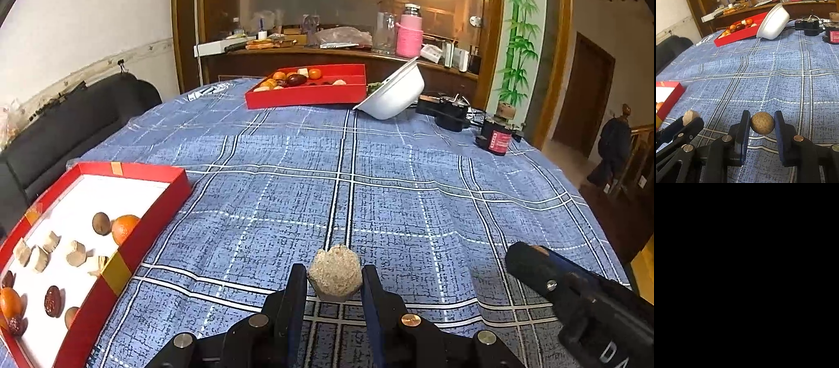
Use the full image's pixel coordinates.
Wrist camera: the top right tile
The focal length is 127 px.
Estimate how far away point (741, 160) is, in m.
0.064
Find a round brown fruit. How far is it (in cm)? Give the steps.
Pixel: (762, 123)
Edge pixels: (762, 135), (763, 111)
Size in pixels = sqrt((763 - 762)^2 + (135 - 111)^2) = 24 px
Actual size ≈ 2.0 cm
Distance from the camera = focal length * actual size / size in pixels = 127 * 2.0 / 24 = 10.6 cm
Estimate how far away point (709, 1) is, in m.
1.046
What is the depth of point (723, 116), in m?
0.210
